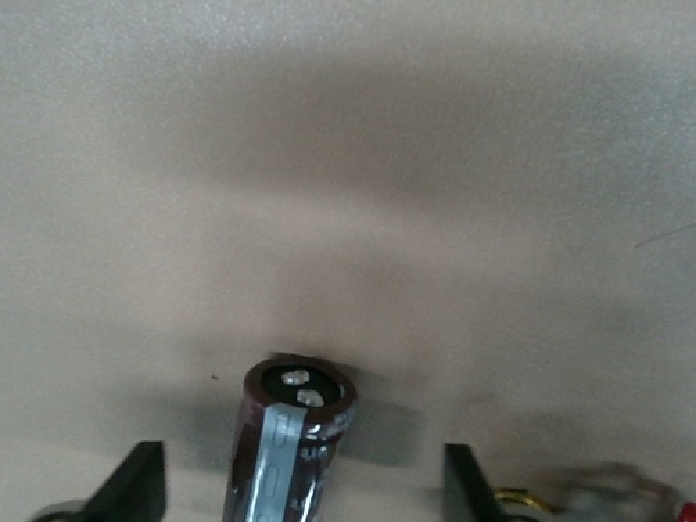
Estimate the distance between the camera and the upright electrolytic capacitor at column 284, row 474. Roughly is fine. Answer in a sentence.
The distance from the camera to the upright electrolytic capacitor at column 284, row 474 is 13 centimetres.

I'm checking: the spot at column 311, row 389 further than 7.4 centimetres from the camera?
Yep

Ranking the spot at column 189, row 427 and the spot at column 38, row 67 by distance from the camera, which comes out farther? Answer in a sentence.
Comparing how far the spot at column 189, row 427 and the spot at column 38, row 67 are from the camera, the farther is the spot at column 189, row 427.

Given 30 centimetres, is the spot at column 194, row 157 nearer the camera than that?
Yep

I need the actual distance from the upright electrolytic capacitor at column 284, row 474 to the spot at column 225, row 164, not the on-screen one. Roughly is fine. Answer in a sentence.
As the crow flies, the upright electrolytic capacitor at column 284, row 474 to the spot at column 225, row 164 is 8 centimetres.

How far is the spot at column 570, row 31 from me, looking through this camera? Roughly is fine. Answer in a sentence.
The image puts the spot at column 570, row 31 at a depth of 13 centimetres.

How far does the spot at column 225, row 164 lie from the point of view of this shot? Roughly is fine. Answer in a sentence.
The spot at column 225, row 164 is at a depth of 14 centimetres.

